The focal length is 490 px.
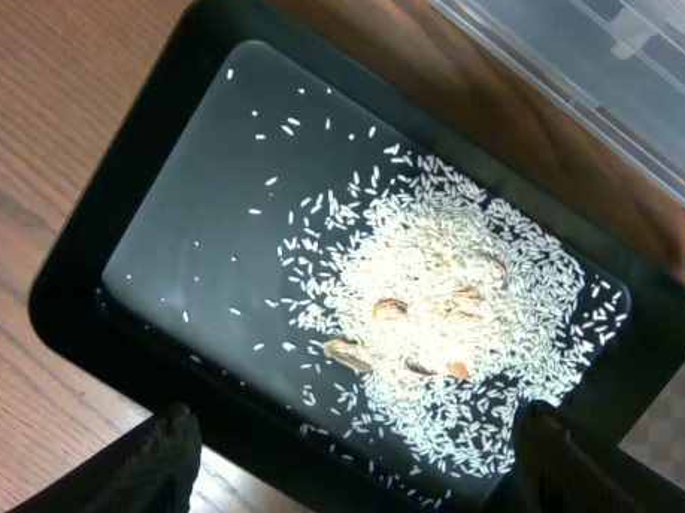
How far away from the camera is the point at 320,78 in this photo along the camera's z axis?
243mm

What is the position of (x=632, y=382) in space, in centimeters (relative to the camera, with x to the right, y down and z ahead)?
(14.5, 6.3, 23.9)

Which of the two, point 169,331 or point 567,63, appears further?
point 169,331

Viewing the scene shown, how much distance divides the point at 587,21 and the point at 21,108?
0.282 metres

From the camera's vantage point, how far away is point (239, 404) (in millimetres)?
269

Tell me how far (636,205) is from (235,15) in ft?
0.723

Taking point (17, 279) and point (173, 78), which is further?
point (17, 279)

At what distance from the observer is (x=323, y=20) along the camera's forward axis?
0.794 ft

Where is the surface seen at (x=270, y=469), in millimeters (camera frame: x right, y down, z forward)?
(-36, 108, 245)

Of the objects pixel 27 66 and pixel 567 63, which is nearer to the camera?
pixel 567 63

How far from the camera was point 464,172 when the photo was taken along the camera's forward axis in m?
0.246

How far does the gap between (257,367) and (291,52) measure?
16.5 centimetres

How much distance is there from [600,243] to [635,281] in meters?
0.028

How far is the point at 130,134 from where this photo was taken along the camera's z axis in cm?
21.8

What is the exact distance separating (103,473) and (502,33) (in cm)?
24.4

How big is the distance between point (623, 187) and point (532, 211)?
0.050m

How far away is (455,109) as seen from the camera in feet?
0.805

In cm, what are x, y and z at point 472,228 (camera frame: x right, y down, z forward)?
(6.7, -1.4, 24.9)

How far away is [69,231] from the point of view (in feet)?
0.730

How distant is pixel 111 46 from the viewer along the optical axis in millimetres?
249

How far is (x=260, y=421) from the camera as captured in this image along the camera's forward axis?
0.269 meters
